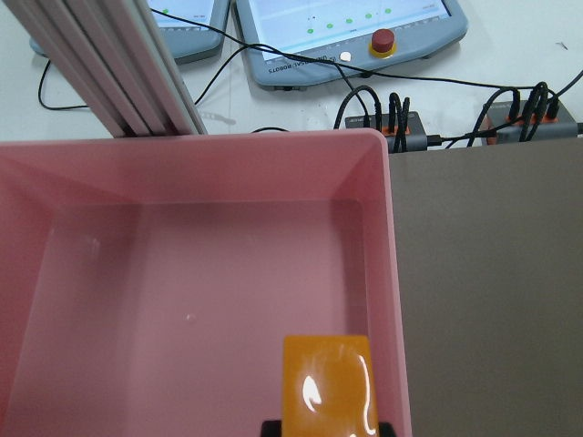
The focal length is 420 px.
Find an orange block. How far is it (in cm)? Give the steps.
Position in the image: (329, 400)
Endpoints: (283, 386), (373, 386)
Apparent size = 373 − 283 = 90 px
Physical size ≈ 2.6 cm
Distance = focal length × physical size / apparent size = 420 × 2.6 / 90 = 12.1 cm
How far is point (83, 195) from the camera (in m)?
0.402
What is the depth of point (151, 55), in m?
0.251
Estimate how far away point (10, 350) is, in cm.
35.6
